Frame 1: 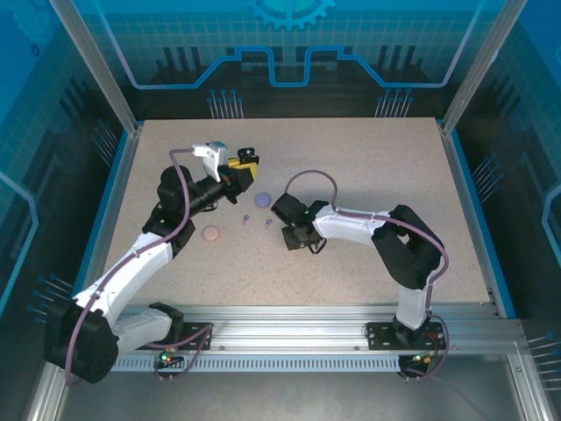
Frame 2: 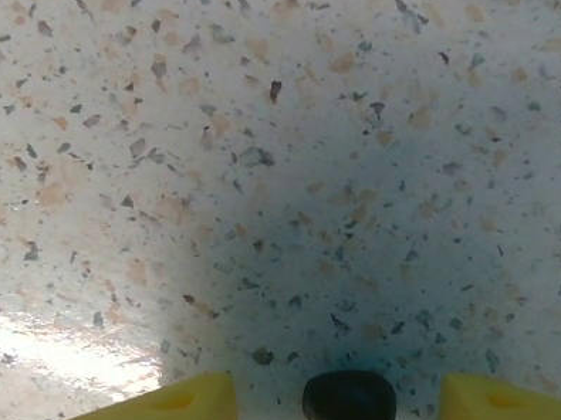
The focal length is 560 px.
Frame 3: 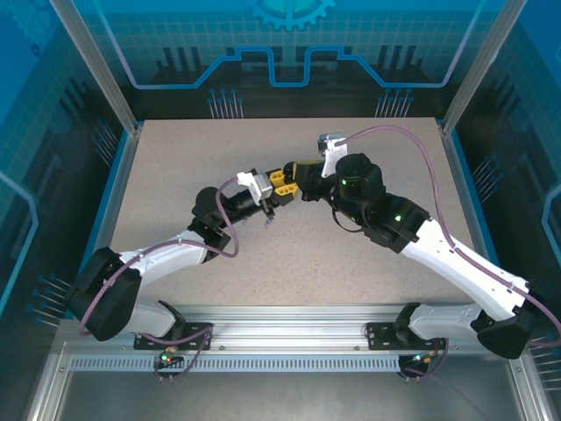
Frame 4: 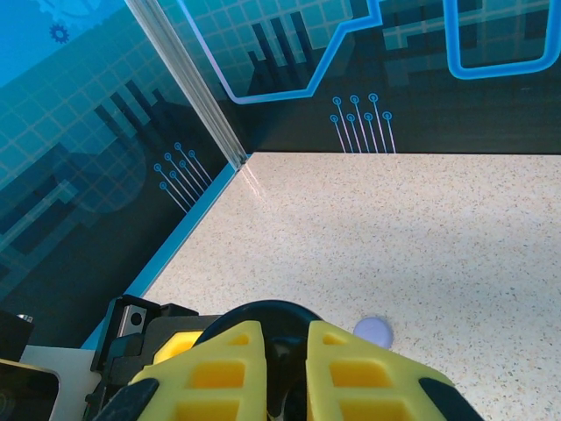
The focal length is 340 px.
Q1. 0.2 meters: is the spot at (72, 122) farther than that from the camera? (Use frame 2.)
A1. No

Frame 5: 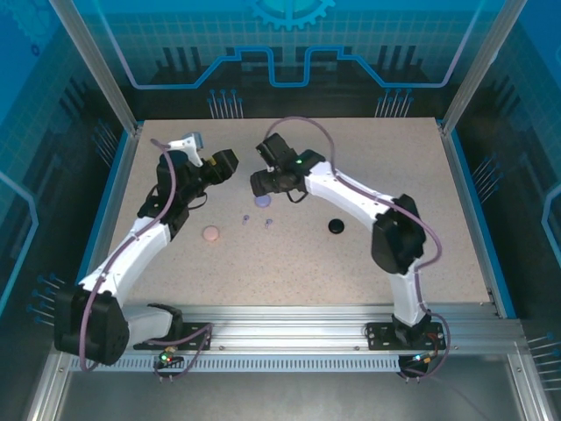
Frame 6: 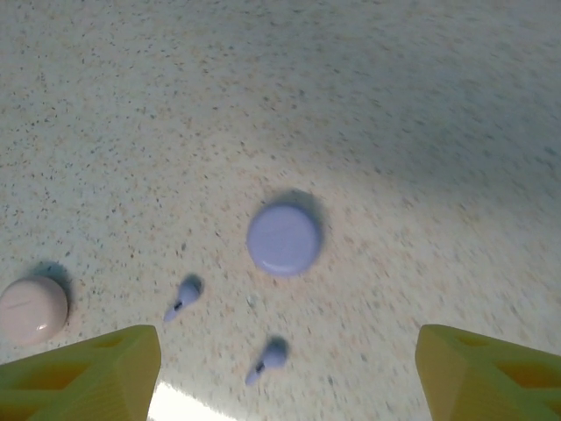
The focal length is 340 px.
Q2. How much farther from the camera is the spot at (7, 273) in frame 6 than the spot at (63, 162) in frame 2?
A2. 0.168 meters

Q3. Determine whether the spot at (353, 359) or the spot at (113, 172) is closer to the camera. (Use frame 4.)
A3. The spot at (353, 359)

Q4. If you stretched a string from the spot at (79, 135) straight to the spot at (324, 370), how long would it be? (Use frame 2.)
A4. Approx. 0.061 meters

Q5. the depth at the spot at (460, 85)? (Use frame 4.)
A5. Approx. 0.526 meters

